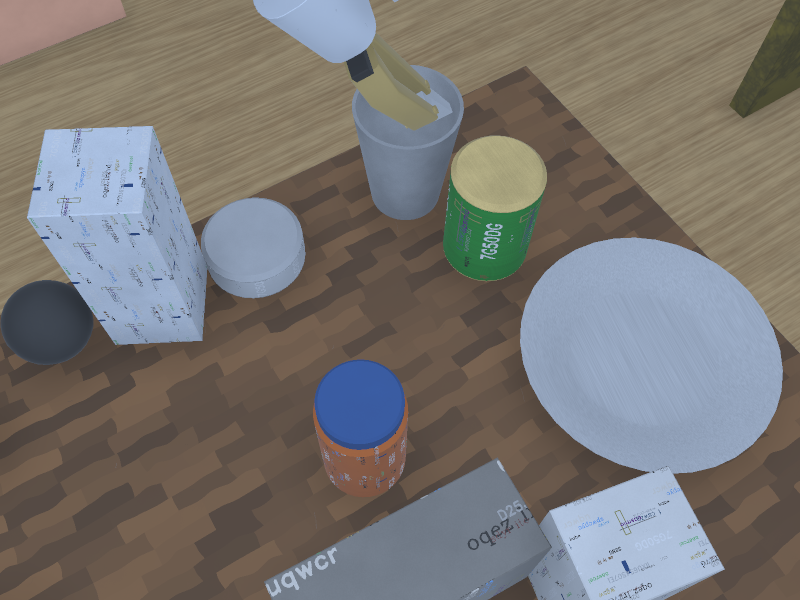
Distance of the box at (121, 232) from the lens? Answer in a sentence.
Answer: I'd say 20.1 inches.
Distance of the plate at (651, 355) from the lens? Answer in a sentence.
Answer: I'd say 25.5 inches.
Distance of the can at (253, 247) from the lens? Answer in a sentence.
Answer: I'd say 25.8 inches.
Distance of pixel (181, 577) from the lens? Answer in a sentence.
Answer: I'd say 22.2 inches.
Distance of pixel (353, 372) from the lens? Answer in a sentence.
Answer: I'd say 20.0 inches.
